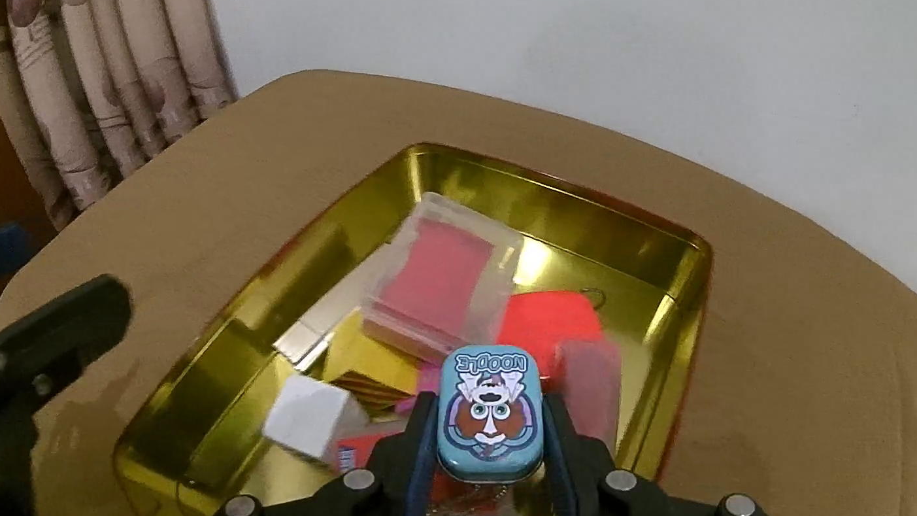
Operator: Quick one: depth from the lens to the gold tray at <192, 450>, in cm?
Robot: 16.4 cm.
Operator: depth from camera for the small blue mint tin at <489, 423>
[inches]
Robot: 4.3 in.
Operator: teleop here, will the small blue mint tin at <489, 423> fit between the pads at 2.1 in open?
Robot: Yep.
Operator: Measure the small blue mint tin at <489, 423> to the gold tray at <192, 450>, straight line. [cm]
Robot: 17.9 cm.
